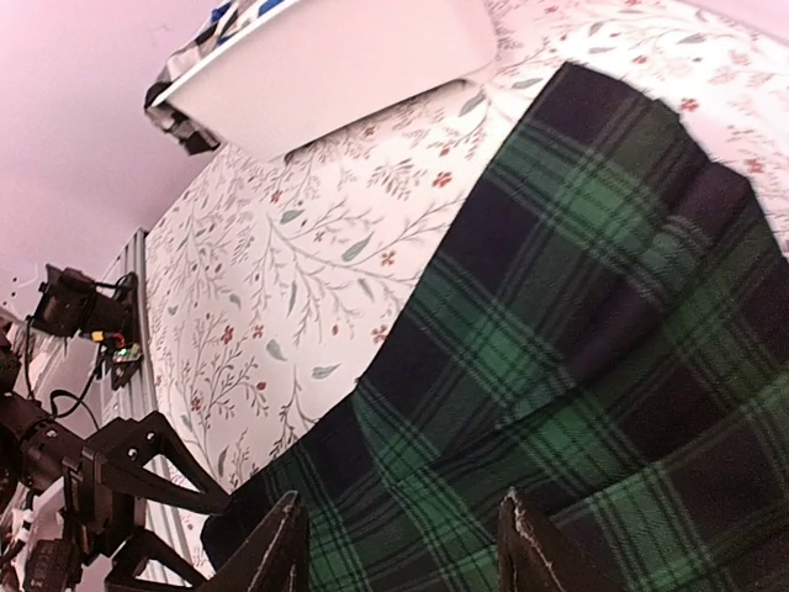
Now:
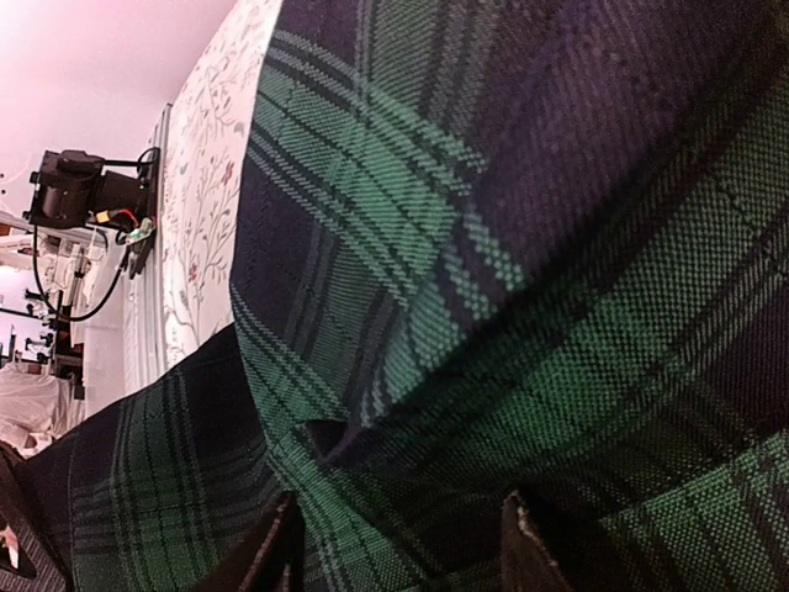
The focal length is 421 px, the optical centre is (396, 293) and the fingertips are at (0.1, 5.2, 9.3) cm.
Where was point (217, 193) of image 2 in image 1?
[217, 347]
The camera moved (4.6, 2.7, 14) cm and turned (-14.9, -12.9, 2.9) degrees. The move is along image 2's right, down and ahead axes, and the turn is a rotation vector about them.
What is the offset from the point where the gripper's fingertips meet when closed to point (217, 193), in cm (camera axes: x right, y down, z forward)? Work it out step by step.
Same point in image 1: (217, 347)
Lens distortion: large, but it has little effect on this depth
Corrected for the turn = (217, 347) rotated by (14.9, 12.9, -2.9) degrees = (321, 243)
Shift in x = 321 - 217 = 104 px
Pixels from centre = 321 - 396 = -75 px
Depth = (focal length * move right - pixels from centre * move ahead) / shift = (421 * 4.6 - (-75) * 14) / 104 = (1936.6 - (-1050)) / 104 = 2986.6 / 104 = 28.7 cm
Right of the camera ≈ -13.3 cm
Down from the camera ≈ -7.5 cm
Offset = (right, down, depth) - fingertips = (-13.3, -7.5, 28.7) - (0.1, 5.2, 9.3) = (-13.4, -12.7, 19.4) cm
Is that point where the fingertips would close? no
